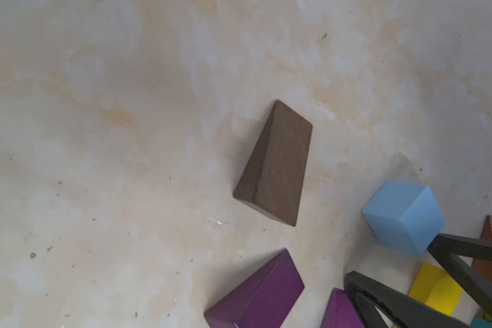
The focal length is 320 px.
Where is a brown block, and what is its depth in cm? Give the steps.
Location: (270, 186)
Edges: (253, 149), (304, 172)
Size in the image = √((304 - 253)² + (172 - 149)²) = 56 px
Actual size ≈ 3.1 cm
Depth = focal length × actual size / size in the image = 320 × 3.1 / 56 = 17.7 cm
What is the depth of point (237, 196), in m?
0.180
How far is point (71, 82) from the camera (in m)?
0.152
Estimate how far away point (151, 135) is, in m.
0.167
